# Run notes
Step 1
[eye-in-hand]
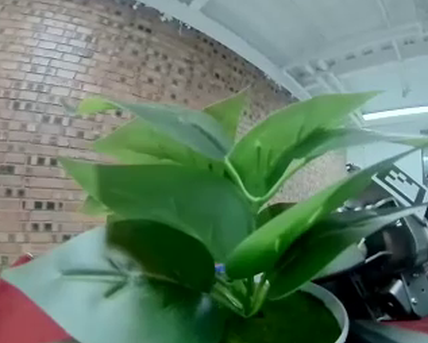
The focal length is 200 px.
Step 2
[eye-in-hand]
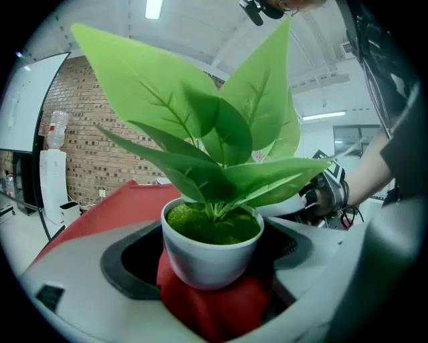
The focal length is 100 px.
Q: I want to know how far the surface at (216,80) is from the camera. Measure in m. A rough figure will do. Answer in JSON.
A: {"answer_m": 1.6}
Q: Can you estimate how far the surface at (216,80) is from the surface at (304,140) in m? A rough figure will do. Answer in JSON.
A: {"answer_m": 3.8}
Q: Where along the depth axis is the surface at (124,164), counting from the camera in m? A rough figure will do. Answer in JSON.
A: {"answer_m": 1.0}
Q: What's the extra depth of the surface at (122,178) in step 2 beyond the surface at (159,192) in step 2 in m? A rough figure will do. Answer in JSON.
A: {"answer_m": 0.7}
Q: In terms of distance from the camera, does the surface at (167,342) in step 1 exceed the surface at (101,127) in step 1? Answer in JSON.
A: {"answer": false}
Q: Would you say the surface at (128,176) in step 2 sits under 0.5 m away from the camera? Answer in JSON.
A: {"answer": false}
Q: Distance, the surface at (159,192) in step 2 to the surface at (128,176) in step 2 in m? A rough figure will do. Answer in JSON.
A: {"answer_m": 1.2}
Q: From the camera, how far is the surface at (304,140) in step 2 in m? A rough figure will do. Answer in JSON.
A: {"answer_m": 3.1}
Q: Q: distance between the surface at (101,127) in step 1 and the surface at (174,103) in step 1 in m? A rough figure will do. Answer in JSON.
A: {"answer_m": 0.6}
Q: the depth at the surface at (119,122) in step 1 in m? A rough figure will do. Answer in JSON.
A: {"answer_m": 1.4}
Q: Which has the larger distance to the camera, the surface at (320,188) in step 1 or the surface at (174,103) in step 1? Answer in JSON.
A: {"answer": "surface at (320,188) in step 1"}
